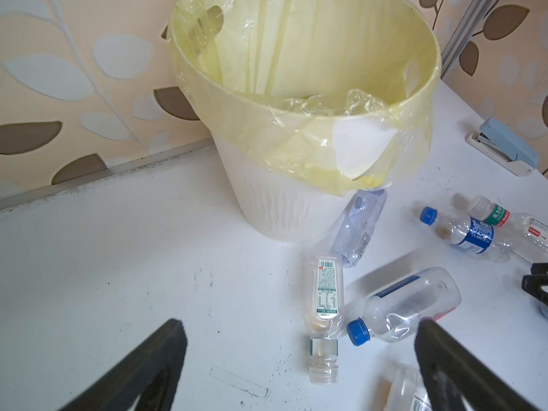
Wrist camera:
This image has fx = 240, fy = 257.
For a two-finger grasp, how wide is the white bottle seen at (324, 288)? approx. 0.055 m
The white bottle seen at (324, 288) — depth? approx. 0.346 m
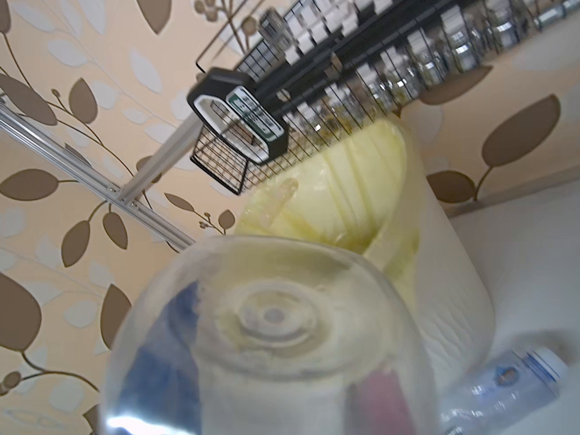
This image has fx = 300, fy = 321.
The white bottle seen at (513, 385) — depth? approx. 0.326 m
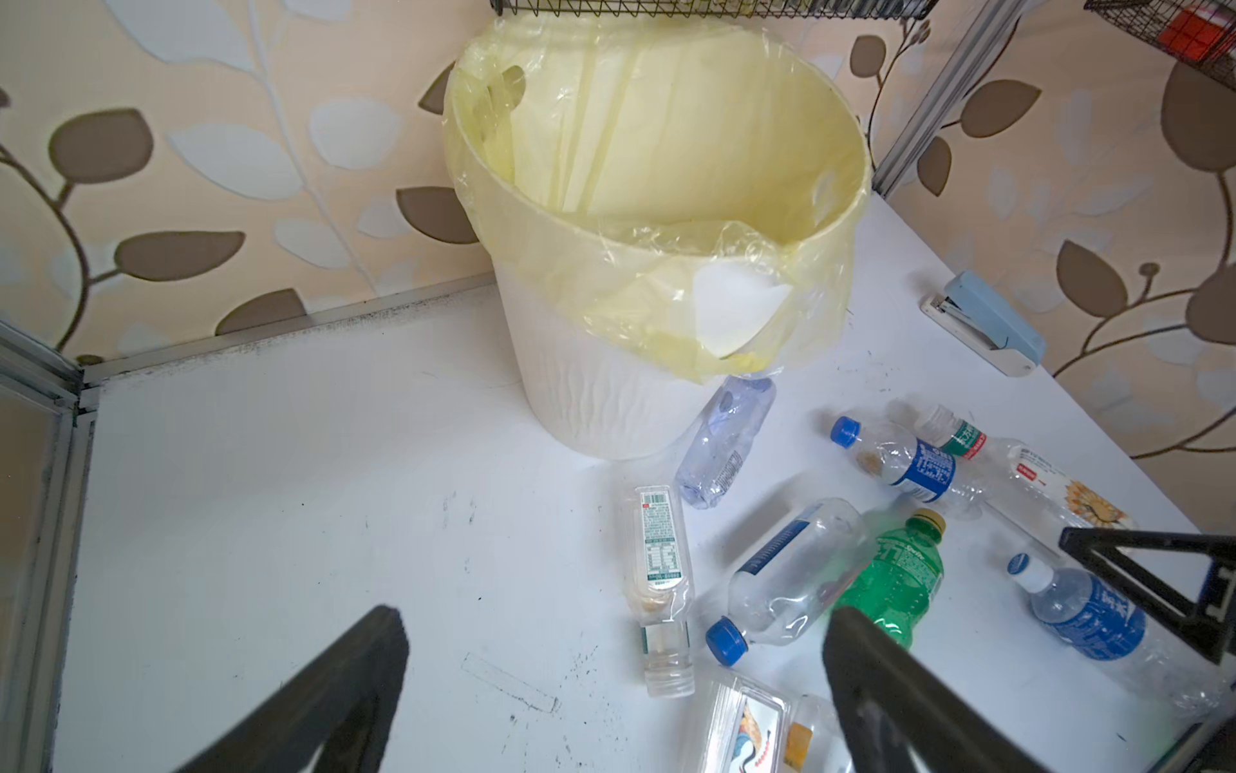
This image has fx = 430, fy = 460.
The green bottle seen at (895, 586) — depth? approx. 0.384 m
